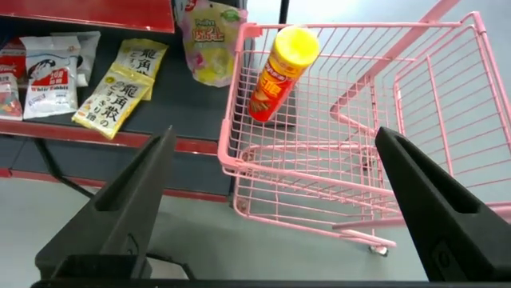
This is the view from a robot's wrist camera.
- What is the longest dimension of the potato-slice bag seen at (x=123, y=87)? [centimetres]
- approx. 18.4 cm
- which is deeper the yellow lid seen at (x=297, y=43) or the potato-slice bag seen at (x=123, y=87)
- the potato-slice bag
